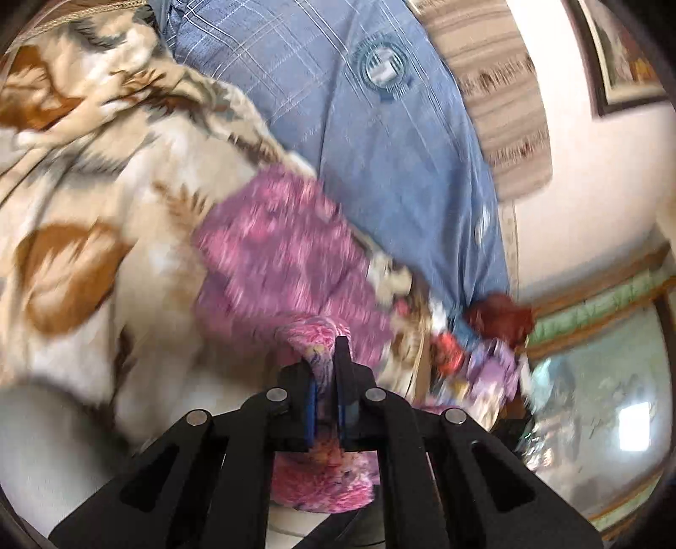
Please report the distance between the lens and the point at column 204, row 128. Roughly is fine. Tell me briefly.
About 30 cm.

what is distance of the striped beige cloth at column 502, row 101 to the camera
Roughly is fine. Tell me briefly.
Depth: 46 cm.

Which one's further back, the point at column 395, row 188 or the point at column 371, row 138? Tell me briefly.
The point at column 395, row 188, I'd say.

From where the camera stands, is the point at column 125, row 396 or the point at column 435, row 204 closer? Answer in a sentence.
It looks like the point at column 125, row 396 is nearer.

The point at column 119, row 369 is how far from the camera? Roughly is fine. Answer in a sentence.
It's about 16 cm away.

